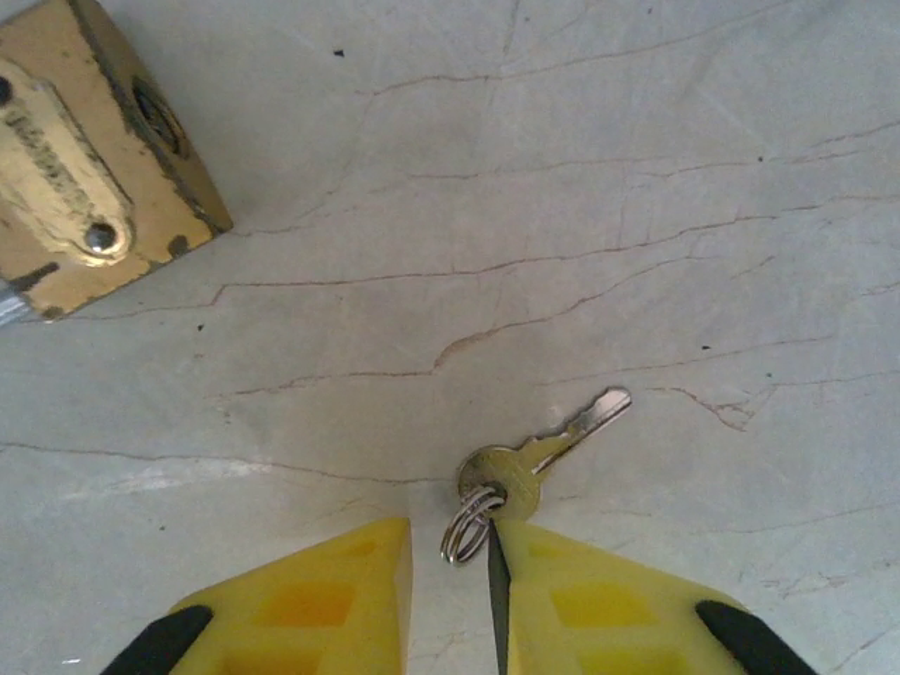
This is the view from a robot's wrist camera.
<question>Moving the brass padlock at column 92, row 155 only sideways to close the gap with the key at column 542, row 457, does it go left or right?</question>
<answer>Right</answer>
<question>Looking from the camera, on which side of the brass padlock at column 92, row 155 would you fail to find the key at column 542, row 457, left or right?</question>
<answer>Left</answer>
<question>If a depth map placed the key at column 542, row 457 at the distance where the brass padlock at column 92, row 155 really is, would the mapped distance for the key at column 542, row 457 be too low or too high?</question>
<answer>Too low</answer>
